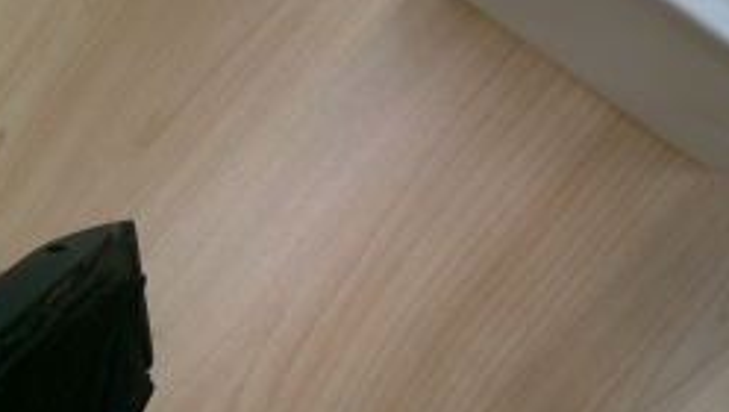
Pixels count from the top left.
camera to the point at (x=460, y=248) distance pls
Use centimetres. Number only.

25.2

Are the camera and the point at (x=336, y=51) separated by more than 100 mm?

yes

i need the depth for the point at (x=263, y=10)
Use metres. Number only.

0.267

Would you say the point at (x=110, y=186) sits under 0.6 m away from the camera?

yes

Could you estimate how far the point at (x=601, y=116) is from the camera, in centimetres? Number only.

24.3

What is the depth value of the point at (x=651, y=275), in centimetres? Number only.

23.9

